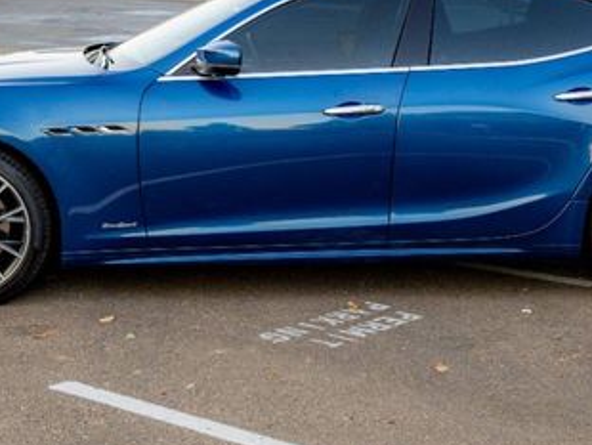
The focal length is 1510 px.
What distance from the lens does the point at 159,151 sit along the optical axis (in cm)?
688

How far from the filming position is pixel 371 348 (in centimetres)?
638

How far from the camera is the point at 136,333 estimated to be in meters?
6.60

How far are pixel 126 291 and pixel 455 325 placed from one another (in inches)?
64.4

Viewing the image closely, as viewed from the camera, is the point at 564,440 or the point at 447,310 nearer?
the point at 564,440

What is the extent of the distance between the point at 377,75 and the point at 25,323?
195 cm

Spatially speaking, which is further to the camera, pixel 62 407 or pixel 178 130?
pixel 178 130

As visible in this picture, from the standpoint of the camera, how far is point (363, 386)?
19.2 ft

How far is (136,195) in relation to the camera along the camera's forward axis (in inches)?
272

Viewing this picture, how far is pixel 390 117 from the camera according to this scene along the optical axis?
6919 mm

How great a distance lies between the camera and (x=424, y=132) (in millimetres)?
6941

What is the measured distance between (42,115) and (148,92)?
0.49 metres

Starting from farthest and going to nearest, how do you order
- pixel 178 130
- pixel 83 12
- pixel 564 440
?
pixel 83 12, pixel 178 130, pixel 564 440

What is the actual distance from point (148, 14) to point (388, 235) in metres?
22.7

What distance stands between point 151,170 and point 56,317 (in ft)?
2.58

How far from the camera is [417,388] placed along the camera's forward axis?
5.84 metres

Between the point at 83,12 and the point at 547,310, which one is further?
the point at 83,12

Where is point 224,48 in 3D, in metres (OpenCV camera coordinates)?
(-0.33, -0.79, 6.85)

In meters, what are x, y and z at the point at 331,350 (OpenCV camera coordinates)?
(0.15, 0.53, 6.35)

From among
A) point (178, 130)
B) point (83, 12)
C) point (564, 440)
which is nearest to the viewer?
point (564, 440)

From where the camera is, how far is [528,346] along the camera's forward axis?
21.1 ft

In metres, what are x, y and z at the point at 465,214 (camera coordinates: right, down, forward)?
(0.79, -0.04, 7.04)

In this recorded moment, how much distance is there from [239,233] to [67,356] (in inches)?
43.2
